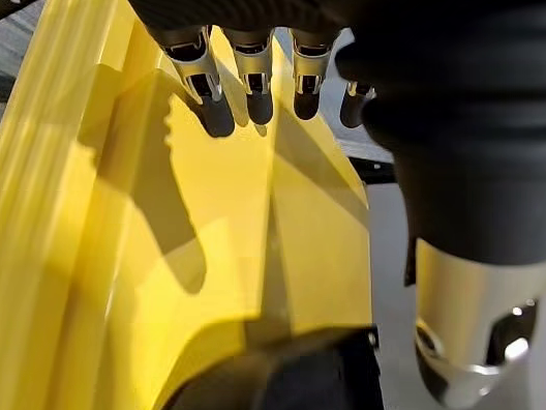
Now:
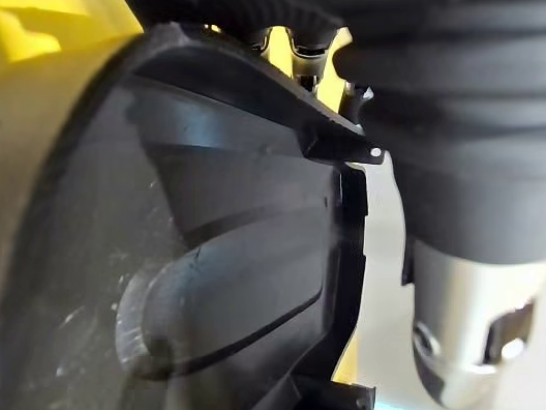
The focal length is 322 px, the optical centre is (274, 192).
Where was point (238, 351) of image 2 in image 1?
out of view
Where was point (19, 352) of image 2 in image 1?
out of view
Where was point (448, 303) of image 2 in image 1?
on the gripper
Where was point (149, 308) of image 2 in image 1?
out of view
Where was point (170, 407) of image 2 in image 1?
out of view
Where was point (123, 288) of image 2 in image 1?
out of view
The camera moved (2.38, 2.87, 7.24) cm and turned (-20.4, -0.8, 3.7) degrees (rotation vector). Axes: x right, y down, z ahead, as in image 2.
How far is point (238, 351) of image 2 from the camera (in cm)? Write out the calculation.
In image 1: out of view, so can't triangulate
Depth ≈ 15.6 cm
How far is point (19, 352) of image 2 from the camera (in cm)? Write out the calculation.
In image 1: out of view, so can't triangulate
Depth ≈ 7.7 cm
